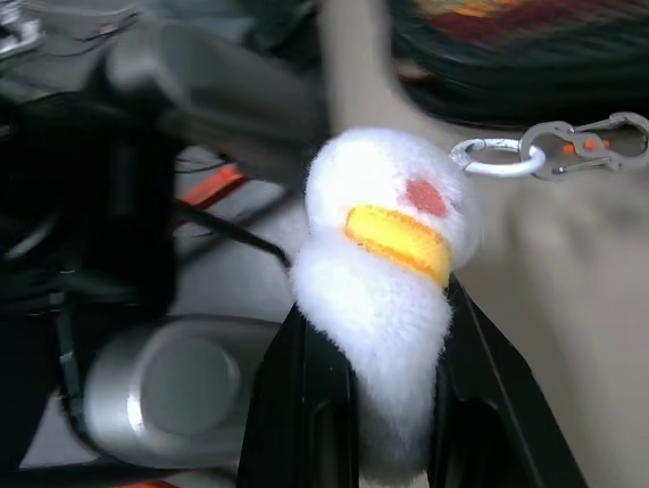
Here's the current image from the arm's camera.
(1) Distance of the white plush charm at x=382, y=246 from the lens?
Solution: I'd say 7.0 cm.
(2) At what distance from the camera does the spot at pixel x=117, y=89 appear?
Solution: Around 31.1 cm.
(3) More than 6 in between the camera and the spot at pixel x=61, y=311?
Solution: Yes.
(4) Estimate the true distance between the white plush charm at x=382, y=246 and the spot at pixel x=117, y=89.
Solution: I get 30.7 cm.
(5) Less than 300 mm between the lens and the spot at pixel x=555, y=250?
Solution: Yes.
